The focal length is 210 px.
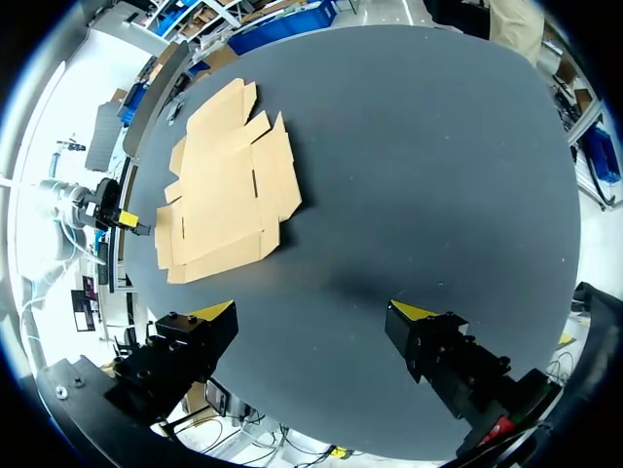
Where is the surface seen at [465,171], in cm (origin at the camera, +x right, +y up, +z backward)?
(15.5, 6.4, -16.0)

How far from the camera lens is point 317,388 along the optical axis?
199 millimetres

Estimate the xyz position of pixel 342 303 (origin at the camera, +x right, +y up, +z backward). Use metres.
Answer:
(0.029, -0.071, -0.201)

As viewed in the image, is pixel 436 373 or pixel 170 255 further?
pixel 170 255

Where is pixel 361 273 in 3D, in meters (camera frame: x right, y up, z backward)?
(0.047, -0.039, -0.197)

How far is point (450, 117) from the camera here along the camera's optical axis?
16.7 cm

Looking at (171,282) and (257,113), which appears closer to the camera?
(257,113)

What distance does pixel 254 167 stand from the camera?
0.27 m

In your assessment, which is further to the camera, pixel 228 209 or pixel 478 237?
pixel 228 209

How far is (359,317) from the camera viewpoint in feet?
0.63

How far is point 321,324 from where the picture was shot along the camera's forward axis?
8.18 inches

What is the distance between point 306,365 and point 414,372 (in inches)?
6.90

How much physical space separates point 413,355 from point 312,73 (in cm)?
36.2

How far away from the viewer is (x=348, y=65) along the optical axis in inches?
9.02

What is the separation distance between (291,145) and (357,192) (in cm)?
11.2

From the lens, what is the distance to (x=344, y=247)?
0.680ft

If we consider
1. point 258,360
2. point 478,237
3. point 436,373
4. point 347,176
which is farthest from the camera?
point 258,360

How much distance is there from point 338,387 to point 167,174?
0.56 metres

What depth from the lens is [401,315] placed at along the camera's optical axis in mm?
92

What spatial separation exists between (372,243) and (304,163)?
0.12 metres

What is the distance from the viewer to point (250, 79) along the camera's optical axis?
319 mm

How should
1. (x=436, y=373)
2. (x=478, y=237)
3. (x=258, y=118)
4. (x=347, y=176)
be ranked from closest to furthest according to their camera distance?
(x=436, y=373) → (x=478, y=237) → (x=347, y=176) → (x=258, y=118)

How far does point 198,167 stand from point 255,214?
19.6 cm
